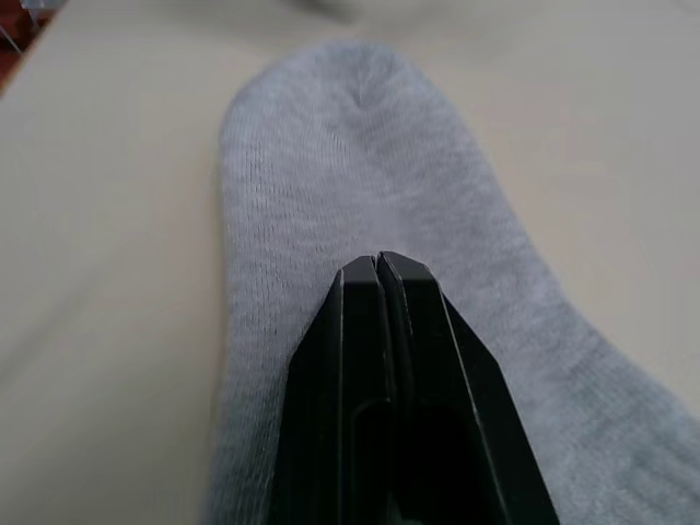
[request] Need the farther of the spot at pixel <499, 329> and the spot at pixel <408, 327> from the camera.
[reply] The spot at pixel <499, 329> is the more distant one.
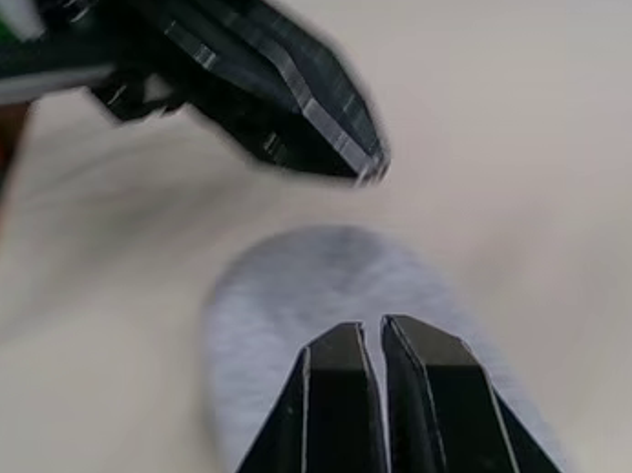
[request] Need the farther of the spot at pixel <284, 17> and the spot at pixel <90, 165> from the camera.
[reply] The spot at pixel <90, 165> is the more distant one.
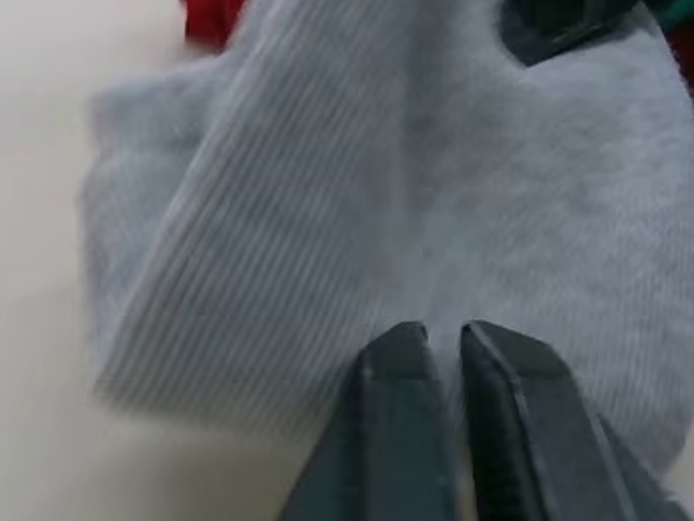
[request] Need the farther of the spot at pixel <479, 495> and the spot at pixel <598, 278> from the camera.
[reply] The spot at pixel <598, 278> is the more distant one.
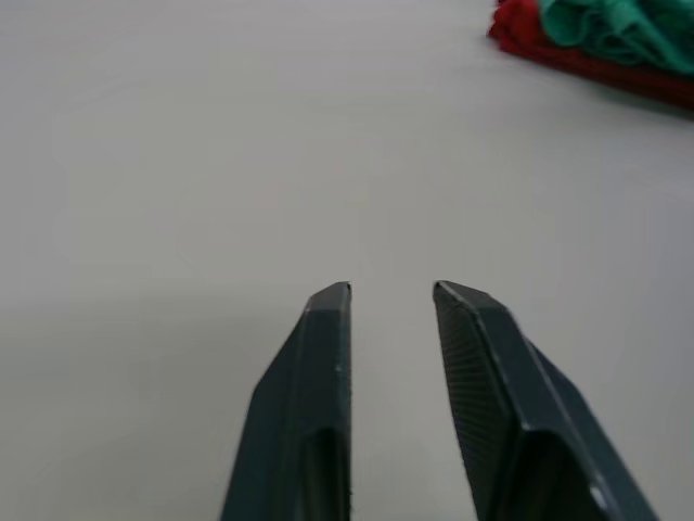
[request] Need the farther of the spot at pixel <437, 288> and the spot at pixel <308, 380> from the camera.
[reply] The spot at pixel <437, 288> is the more distant one.
